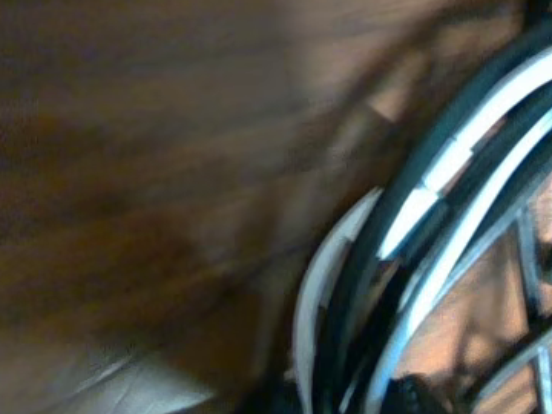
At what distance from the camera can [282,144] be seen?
74mm

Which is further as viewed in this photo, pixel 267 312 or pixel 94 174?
pixel 267 312

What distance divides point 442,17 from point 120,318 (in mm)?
66

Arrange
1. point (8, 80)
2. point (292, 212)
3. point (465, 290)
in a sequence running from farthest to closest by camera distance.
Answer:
point (465, 290) > point (292, 212) > point (8, 80)

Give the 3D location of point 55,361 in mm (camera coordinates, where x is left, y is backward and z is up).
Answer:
(30, -72, -22)

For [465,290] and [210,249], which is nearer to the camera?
[210,249]

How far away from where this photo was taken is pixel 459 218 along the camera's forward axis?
8.9cm

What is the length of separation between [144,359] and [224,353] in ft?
0.04

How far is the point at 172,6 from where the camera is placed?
6.1 cm

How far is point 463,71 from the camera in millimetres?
83

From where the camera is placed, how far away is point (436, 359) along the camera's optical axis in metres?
0.12

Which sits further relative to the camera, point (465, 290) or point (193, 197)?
point (465, 290)

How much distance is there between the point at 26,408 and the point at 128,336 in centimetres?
1.7

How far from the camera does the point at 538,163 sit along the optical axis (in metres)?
0.09

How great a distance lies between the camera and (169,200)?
0.07m

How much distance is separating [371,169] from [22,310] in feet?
0.18

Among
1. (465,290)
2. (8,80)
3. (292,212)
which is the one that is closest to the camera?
(8,80)

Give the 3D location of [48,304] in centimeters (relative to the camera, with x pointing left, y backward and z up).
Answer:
(3.0, -6.9, -1.3)

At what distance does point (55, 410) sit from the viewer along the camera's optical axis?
0.08 meters

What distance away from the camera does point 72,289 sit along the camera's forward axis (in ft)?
0.23

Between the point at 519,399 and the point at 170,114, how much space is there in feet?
0.44

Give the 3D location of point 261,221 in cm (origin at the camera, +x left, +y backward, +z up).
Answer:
(0.2, -7.9, -0.2)
